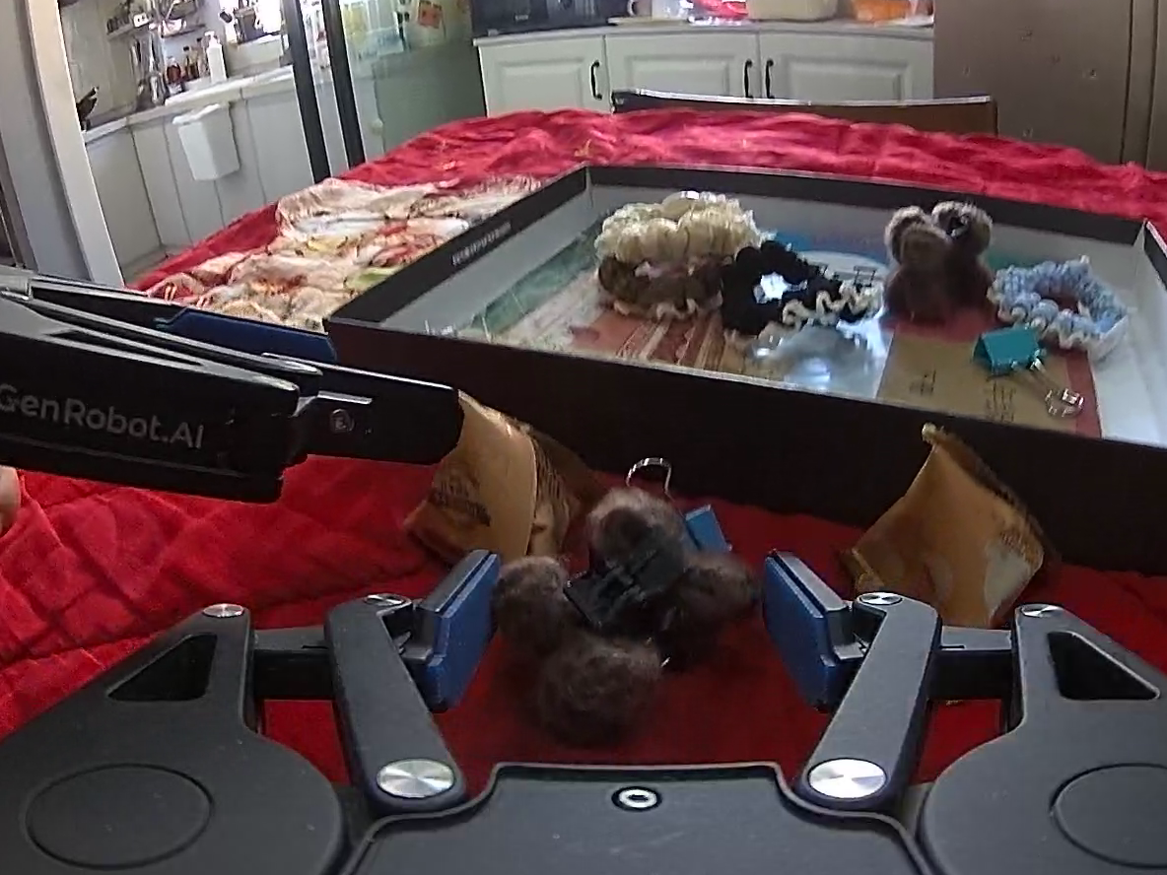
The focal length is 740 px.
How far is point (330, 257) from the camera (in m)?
0.445
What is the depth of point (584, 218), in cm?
41.5
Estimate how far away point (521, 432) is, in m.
0.194
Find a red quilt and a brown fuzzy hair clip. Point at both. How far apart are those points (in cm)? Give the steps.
Red quilt: at (72, 595), depth ≈ 19.0 cm
Brown fuzzy hair clip: at (652, 604), depth ≈ 15.4 cm
Gap in the image plane ≈ 19.8 cm
Depth gap = 19.0 − 15.4 = 3.6 cm
Total distance = √(gap in the image plane² + depth gap²) = √(19.8² + 3.6²) = 20.1 cm
